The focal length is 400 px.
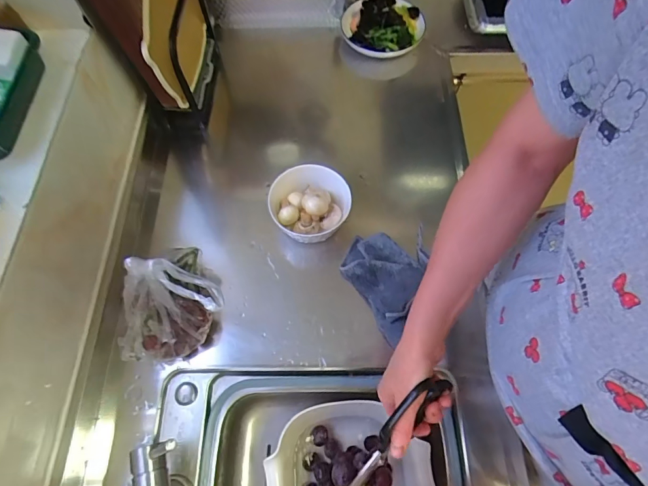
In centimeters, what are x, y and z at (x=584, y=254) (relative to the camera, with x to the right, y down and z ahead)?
(17.9, 0.8, 27.1)

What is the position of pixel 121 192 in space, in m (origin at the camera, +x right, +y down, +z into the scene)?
(-0.337, -0.084, 0.657)

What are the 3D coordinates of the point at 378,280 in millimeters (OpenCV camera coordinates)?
(83, 58, 606)

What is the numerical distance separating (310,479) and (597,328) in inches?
18.92

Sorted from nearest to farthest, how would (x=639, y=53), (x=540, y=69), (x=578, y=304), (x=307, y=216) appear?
(x=639, y=53) → (x=578, y=304) → (x=540, y=69) → (x=307, y=216)

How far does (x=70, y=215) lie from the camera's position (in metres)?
0.523

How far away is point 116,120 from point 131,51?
0.113 metres

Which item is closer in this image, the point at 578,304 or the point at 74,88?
the point at 578,304

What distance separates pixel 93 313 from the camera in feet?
1.870

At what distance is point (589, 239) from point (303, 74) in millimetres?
892

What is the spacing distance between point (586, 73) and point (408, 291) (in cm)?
37.2

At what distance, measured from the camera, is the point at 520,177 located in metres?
0.393

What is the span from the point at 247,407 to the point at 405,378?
11.98 inches

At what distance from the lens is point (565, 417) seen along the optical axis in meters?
0.356

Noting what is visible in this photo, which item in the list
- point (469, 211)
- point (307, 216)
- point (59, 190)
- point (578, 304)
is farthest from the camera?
point (307, 216)

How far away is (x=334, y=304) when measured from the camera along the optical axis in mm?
611

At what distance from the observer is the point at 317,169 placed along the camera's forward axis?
63.1cm

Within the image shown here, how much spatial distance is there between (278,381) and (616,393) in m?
0.419

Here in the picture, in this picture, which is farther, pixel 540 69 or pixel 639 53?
pixel 540 69

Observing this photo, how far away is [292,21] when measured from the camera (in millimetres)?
887

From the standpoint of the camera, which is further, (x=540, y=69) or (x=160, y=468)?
(x=160, y=468)

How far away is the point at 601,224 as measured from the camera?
26.0cm

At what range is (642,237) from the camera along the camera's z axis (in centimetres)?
22.9
